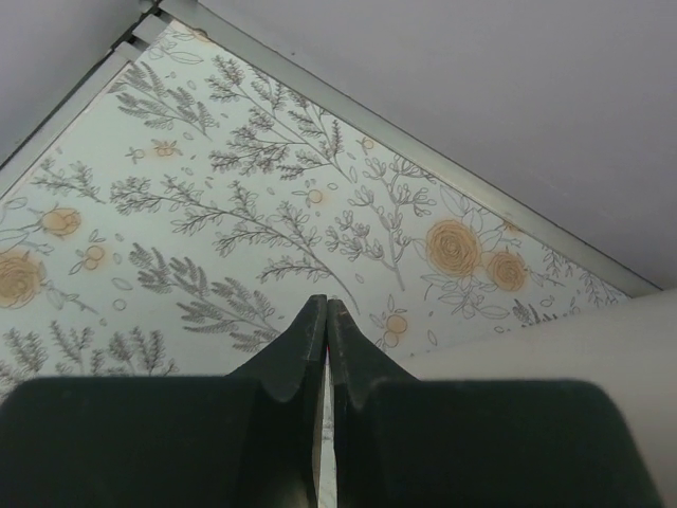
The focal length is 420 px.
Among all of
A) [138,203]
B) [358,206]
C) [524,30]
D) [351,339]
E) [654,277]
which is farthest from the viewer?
[654,277]

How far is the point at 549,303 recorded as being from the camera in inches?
10.97

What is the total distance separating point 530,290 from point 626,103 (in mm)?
122

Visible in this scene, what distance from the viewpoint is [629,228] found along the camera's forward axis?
0.287m

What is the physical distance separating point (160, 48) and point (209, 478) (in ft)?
0.983

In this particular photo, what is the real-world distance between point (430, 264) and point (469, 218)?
0.045 metres

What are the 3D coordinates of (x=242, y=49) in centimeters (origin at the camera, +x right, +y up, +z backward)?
(-6.2, 14.7, -29.0)

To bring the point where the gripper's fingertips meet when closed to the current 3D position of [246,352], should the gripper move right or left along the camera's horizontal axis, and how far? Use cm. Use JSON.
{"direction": "left", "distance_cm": 4.5}

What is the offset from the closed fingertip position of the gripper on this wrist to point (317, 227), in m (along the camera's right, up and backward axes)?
(-0.006, 0.037, -0.109)

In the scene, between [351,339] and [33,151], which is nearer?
[351,339]

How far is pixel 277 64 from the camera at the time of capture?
29.2cm

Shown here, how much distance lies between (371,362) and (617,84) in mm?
217

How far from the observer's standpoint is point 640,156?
0.239m

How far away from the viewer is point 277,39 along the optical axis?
29.2 cm

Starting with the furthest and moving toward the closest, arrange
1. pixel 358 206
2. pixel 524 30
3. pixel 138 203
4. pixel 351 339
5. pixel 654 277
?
pixel 654 277, pixel 358 206, pixel 138 203, pixel 524 30, pixel 351 339

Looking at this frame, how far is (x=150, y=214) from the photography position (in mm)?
239

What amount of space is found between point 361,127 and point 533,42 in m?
0.117

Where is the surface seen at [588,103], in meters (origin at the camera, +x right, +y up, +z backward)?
(0.143, 0.086, -0.227)

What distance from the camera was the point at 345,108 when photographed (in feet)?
0.971

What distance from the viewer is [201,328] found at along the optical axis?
0.751 ft

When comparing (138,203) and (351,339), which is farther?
(138,203)

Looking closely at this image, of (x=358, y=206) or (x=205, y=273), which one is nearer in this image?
(x=205, y=273)

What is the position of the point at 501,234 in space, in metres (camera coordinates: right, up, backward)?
(0.118, 0.016, -0.284)

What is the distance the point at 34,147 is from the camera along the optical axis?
24.2 centimetres

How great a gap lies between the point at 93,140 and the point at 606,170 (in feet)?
1.029

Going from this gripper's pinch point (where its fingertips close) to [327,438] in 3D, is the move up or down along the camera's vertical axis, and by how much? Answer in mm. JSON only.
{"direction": "down", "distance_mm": 29}

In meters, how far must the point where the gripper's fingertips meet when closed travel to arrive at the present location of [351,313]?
0.101
